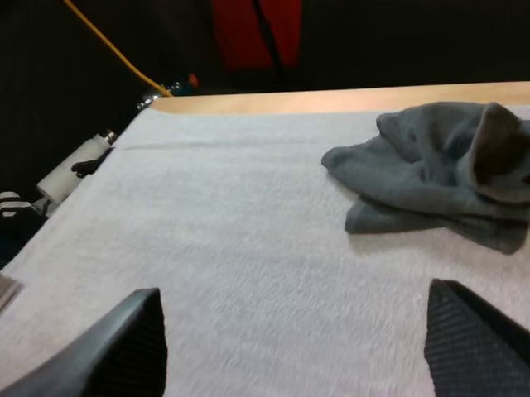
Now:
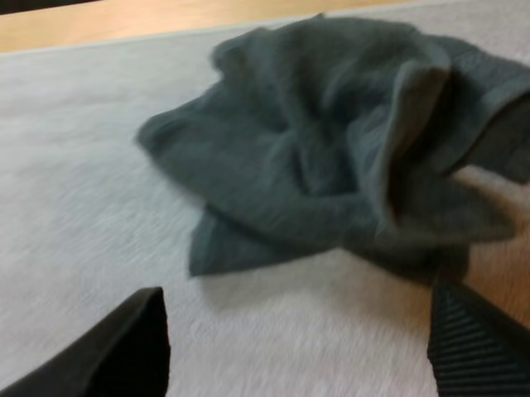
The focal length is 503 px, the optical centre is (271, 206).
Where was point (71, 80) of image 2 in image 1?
[282, 130]
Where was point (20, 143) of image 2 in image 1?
[245, 160]
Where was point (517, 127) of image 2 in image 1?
out of view
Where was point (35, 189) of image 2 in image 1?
[251, 184]
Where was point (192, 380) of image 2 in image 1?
[337, 284]
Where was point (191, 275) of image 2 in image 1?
[345, 232]
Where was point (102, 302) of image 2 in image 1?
[286, 242]
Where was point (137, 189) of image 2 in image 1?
[316, 189]
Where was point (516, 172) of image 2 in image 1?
out of view
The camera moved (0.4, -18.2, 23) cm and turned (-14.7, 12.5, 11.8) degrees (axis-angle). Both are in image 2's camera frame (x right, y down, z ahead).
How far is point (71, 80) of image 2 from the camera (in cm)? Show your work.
Same point in image 1: (282, 130)
Lens distortion: small
Corrected for the turn = (282, 130) rotated by (14.7, -12.5, -11.8) degrees = (136, -2)
Parallax in y = -2 - 80 = -82 px
Pixels from centre = -2 - 206 = -208 px
Depth = (focal length * move down - pixels from centre * move ahead) / parallax = (503 * (-18.2) - (-208) * 23) / (-82) = (-9154.6 - (-4784)) / (-82) = -4370.6 / (-82) = 53.3 cm
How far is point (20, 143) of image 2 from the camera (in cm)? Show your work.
Same point in image 1: (245, 160)
Lens distortion: small
Corrected for the turn = (245, 160) rotated by (14.7, -12.5, -11.8) degrees = (103, 39)
Parallax in y = 39 - 143 = -104 px
Pixels from centre = 39 - 206 = -167 px
Depth = (focal length * move down - pixels from centre * move ahead) / parallax = (503 * (-18.2) - (-167) * 23) / (-104) = (-9154.6 - (-3841)) / (-104) = -5313.6 / (-104) = 51.1 cm
